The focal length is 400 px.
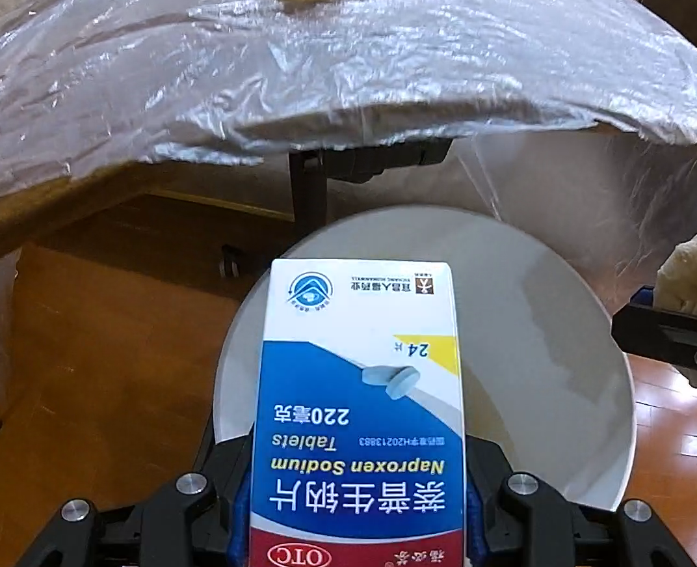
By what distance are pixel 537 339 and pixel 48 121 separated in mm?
325

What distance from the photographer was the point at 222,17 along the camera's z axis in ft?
0.458

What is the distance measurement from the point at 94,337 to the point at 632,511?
3.981 feet

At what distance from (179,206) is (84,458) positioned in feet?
2.656

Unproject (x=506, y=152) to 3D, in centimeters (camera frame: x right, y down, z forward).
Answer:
(27.2, -23.3, 63.1)

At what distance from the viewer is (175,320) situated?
1009 mm

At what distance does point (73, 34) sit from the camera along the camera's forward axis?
0.491 feet

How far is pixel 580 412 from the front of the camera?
25.4cm

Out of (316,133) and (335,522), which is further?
(316,133)

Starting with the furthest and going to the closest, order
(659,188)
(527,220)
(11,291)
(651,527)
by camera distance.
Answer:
(11,291) > (527,220) > (659,188) > (651,527)

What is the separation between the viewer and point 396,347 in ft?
0.287

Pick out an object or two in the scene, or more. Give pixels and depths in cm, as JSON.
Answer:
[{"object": "wooden floor", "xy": [99, 359], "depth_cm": 94.4}, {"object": "desk", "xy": [359, 66], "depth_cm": 11.7}, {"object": "blue-and-white tablet box", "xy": [359, 411], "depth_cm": 7.9}]

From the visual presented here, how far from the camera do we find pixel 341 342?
3.45 inches

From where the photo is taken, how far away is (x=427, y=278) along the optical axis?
0.098 meters

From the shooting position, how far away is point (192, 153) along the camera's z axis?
0.097m

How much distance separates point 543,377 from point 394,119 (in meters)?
0.239

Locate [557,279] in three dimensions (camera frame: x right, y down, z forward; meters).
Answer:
(0.158, -0.005, 0.273)

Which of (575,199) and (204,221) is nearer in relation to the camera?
(575,199)
